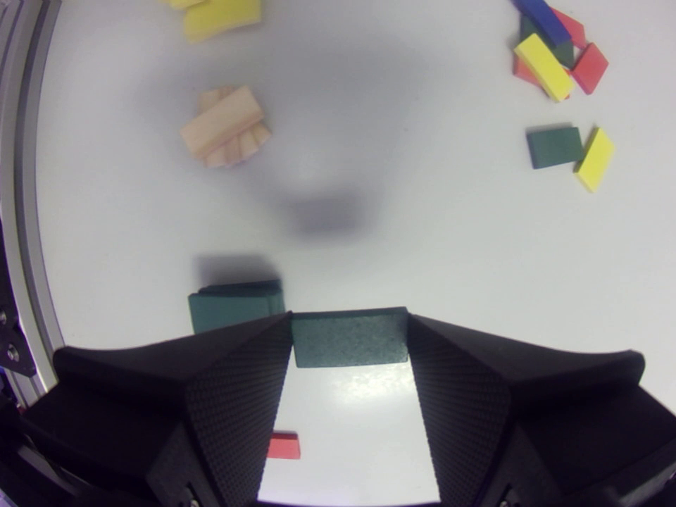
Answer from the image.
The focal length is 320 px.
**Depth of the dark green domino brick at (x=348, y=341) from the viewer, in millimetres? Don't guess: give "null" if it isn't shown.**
135 millimeters

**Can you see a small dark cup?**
no

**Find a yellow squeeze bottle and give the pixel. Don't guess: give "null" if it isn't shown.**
null

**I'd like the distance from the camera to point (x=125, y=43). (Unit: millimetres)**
141 millimeters

